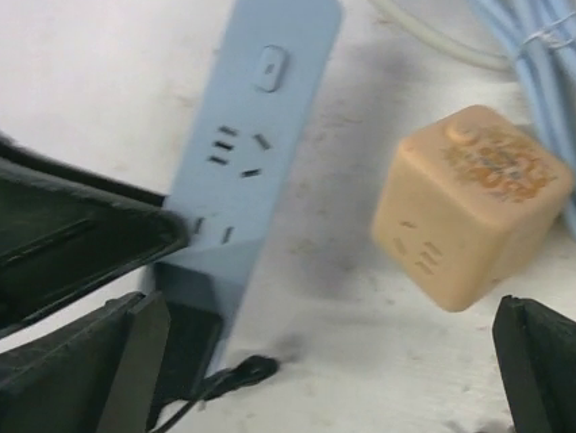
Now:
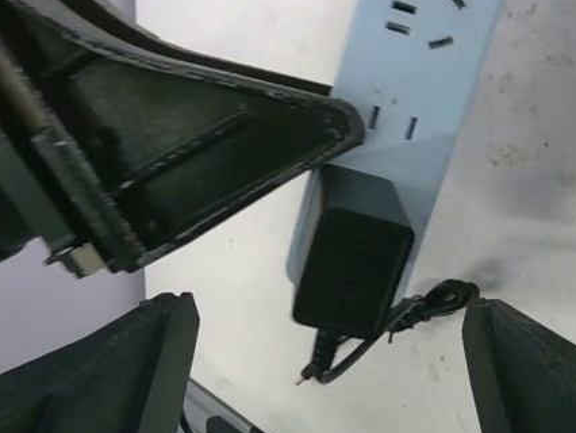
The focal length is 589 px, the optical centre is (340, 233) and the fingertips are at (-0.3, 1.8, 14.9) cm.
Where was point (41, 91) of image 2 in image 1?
out of view
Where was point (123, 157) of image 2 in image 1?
out of view
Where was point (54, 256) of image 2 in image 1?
out of view
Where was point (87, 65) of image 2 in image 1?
out of view
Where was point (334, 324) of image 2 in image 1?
[162, 387]
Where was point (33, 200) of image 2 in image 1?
out of view
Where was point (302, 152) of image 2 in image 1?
[138, 251]
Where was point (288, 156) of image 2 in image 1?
[126, 254]
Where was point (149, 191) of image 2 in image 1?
[0, 278]
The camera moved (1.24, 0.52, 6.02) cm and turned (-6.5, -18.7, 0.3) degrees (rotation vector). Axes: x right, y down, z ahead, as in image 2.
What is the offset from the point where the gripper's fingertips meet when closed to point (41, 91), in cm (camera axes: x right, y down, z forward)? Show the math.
Match in image 1: out of view, so can't triangulate
Depth by eye ≈ 16.6 cm
Right of the camera = (x - centre x) · depth / focal length = (41 - 340) · 16.6 / 589 = -8.4 cm
Down from the camera = (y - centre y) · depth / focal length = (91 - 233) · 16.6 / 589 = -4.0 cm
From the fingertips = (right, down, depth) - fingertips = (-8.4, -4.0, 16.6) - (-0.3, 1.8, 14.9) = (-8.1, -5.8, 1.7) cm
Between the fingers? no
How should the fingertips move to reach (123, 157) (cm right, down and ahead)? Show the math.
Match in image 1: out of view, so can't triangulate
Depth by eye ≈ 18.2 cm
Right of the camera = (x - centre x) · depth / focal length = (123 - 340) · 18.2 / 589 = -6.7 cm
Down from the camera = (y - centre y) · depth / focal length = (157 - 233) · 18.2 / 589 = -2.3 cm
From the fingertips = (right, down, depth) - fingertips = (-6.7, -2.3, 18.2) - (-0.3, 1.8, 14.9) = (-6.4, -4.1, 3.3) cm
Between the fingers? no
